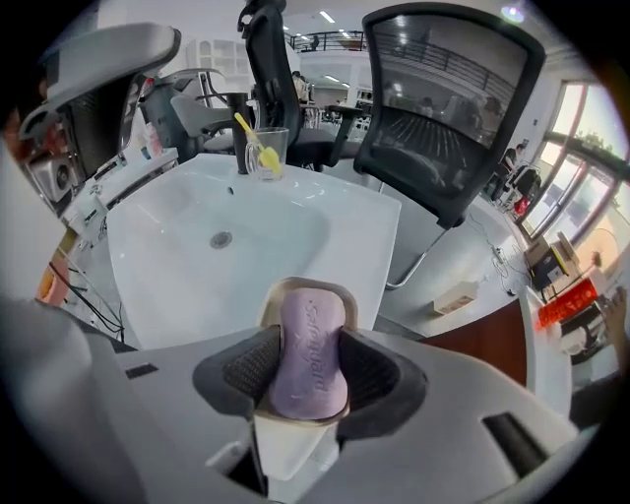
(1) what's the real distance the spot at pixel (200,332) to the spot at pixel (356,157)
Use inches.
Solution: 28.5 in.
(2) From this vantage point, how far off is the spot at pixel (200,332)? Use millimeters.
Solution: 222 mm.
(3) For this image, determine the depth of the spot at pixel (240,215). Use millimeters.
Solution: 339 mm.
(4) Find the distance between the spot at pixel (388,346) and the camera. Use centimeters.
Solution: 7.2 cm.
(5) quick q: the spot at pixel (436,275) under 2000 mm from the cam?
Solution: Yes.
